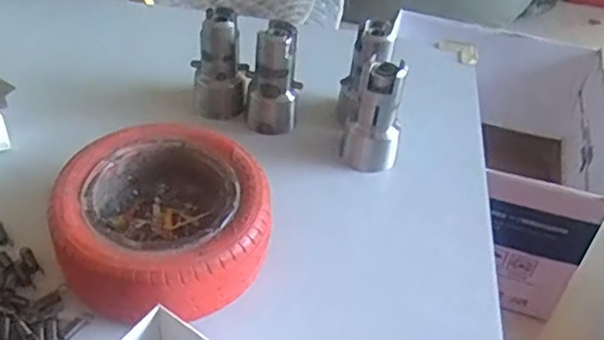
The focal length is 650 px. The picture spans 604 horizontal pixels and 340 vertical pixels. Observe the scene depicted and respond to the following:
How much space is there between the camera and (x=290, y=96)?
573 millimetres

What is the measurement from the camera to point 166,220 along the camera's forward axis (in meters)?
0.48

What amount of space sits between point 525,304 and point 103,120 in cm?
67.6

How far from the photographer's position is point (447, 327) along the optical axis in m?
0.46

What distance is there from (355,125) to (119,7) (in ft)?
1.10

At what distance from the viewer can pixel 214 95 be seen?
571mm

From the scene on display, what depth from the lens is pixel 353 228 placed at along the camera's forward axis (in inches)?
20.25

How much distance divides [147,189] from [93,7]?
30.6 centimetres

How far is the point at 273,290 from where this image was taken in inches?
17.99

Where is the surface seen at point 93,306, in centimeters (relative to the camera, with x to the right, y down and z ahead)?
(-13.8, 9.1, 42.5)

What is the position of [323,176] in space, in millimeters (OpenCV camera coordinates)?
(18, 5, 552)

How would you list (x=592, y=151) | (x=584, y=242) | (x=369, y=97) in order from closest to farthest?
1. (x=369, y=97)
2. (x=584, y=242)
3. (x=592, y=151)

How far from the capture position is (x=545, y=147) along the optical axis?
1.19 metres

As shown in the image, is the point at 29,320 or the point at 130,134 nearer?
the point at 29,320

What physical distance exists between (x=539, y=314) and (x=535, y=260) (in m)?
0.10

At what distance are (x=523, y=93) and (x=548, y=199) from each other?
0.33 meters

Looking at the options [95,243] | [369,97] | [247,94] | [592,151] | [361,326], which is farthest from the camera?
[592,151]

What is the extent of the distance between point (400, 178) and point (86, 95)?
0.30m

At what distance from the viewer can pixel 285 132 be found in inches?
23.42

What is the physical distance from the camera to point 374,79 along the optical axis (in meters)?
0.51

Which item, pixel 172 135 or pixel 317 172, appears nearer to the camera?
pixel 172 135

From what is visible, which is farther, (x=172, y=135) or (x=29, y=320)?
(x=172, y=135)

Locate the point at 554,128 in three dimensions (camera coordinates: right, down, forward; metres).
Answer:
(0.432, -0.072, 1.143)
